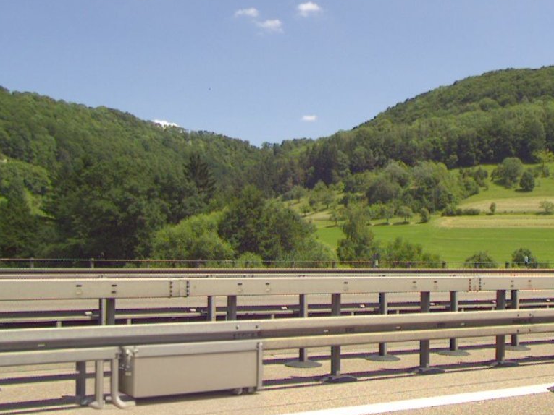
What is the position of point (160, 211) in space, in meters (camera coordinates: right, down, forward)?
(-11.98, 0.44, 73.94)

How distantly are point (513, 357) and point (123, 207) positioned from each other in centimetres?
6926

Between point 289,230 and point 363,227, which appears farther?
point 289,230

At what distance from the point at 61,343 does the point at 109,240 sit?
7259cm

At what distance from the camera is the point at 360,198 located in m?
76.7

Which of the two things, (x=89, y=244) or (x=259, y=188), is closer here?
(x=259, y=188)

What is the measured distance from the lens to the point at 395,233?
249 feet

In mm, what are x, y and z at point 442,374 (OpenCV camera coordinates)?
(1916, 1862, 8123)

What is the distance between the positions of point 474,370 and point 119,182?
72945 millimetres

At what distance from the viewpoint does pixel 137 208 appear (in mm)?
75829

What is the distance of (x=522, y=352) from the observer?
10161mm

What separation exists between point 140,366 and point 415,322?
3409 millimetres

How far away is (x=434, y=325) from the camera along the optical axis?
8441 mm

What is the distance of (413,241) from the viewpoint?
75.9 metres

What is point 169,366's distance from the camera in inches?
348

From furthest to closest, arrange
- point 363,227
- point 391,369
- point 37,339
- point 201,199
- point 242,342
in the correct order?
point 201,199 → point 363,227 → point 391,369 → point 242,342 → point 37,339

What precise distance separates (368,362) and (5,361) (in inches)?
181

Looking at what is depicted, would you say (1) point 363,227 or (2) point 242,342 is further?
(1) point 363,227

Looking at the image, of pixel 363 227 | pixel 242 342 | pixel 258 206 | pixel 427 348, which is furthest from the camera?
pixel 258 206

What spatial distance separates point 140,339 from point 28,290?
3.60 ft

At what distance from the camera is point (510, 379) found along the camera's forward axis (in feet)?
25.3

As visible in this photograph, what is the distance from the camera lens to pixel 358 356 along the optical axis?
962 cm

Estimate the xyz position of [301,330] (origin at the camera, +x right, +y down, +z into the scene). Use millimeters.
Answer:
(259, 1258, 7495)
